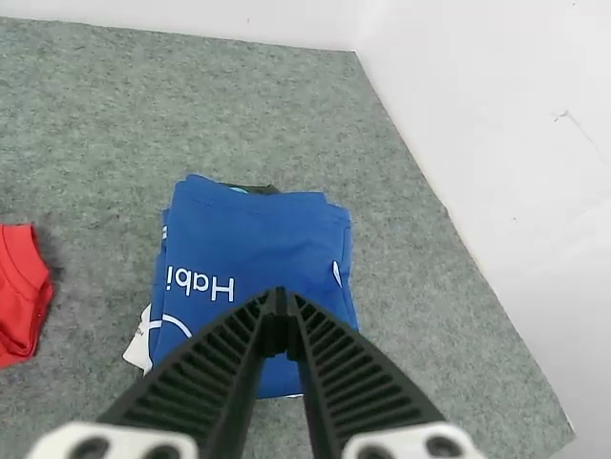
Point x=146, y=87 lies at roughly 0.474 m from the camera.
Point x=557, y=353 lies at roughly 0.486 m from the camera.
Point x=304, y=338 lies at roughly 0.111 m from the camera.
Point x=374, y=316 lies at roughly 0.445 m from the camera.
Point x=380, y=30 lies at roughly 0.636 m from the camera.
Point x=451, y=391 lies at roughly 0.436 m from the camera.
